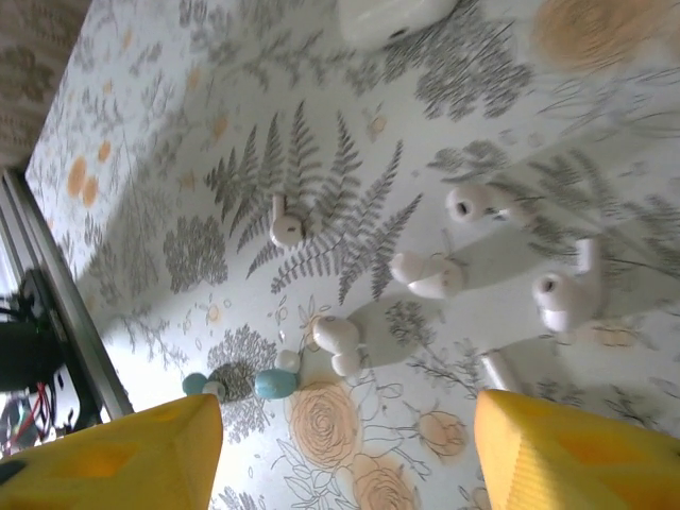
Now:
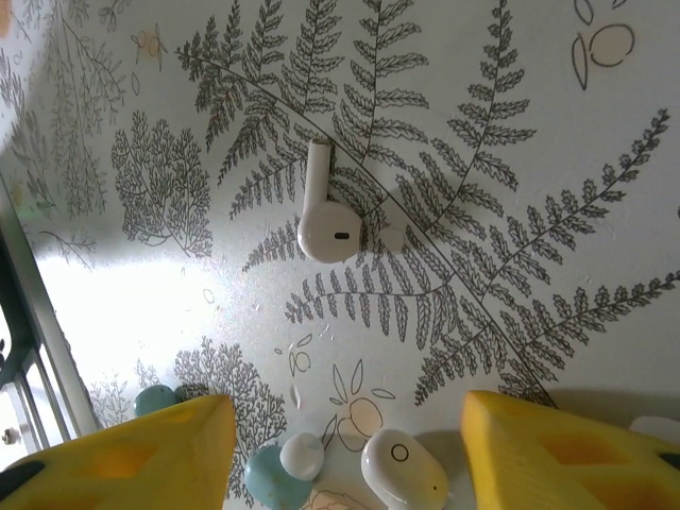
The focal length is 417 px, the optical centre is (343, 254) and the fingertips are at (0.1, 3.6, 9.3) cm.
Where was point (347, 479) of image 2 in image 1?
[314, 369]
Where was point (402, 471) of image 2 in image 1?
[332, 324]
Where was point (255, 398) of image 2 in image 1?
[259, 352]
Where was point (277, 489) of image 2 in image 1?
[274, 381]
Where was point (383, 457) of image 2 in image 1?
[321, 322]
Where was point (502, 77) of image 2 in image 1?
[346, 146]
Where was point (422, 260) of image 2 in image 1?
[330, 232]
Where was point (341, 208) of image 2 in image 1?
[290, 218]
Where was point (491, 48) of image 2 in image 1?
[340, 137]
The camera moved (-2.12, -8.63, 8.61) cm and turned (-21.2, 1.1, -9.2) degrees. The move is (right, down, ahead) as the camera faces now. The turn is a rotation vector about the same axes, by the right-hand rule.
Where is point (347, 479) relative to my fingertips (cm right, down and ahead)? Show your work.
Same point in image 1: (314, 369)
Lens distortion: small
Corrected for the turn = (314, 369) rotated by (21.2, -1.1, 9.2) degrees = (302, 206)
Disparity in y = 206 - 479 = -273 px
Pixels from centre = 206 - 254 = -48 px
Depth = (focal length × move down - pixels from centre × move ahead) / disparity = (417 × (-8.63) - (-48) × 8.61) / (-273) = (-3598.71 - (-413.28)) / (-273) = -3185.43 / (-273) = 11.7 cm
Right of the camera = (x - centre x) × depth / focal length = (347 - 343) × 11.7 / 417 = 0.1 cm
Down from the camera = (y - centre y) × depth / focal length = (479 - 254) × 11.7 / 417 = 6.3 cm
From the fingertips = (right, down, depth) - fingertips = (0.1, 6.3, 11.7) - (0.1, 3.6, 9.3) = (0.0, 2.7, 2.4) cm
Between the fingers? no
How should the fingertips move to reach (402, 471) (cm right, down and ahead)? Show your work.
Same point in image 1: (332, 324)
Lens distortion: small
Corrected for the turn = (332, 324) rotated by (21.2, -1.1, 9.2) degrees = (325, 165)
Disparity in y = 165 - 471 = -306 px
Pixels from centre = 165 - 254 = -89 px
Depth = (focal length × move down - pixels from centre × move ahead) / disparity = (417 × (-8.63) - (-89) × 8.61) / (-306) = (-3598.71 - (-766.29)) / (-306) = -2832.42 / (-306) = 9.3 cm
Right of the camera = (x - centre x) × depth / focal length = (402 - 343) × 9.3 / 417 = 1.3 cm
Down from the camera = (y - centre y) × depth / focal length = (471 - 254) × 9.3 / 417 = 4.8 cm
From the fingertips = (right, down, depth) - fingertips = (1.3, 4.8, 9.3) - (0.1, 3.6, 9.3) = (1.2, 1.2, 0.0) cm
Between the fingers? maybe
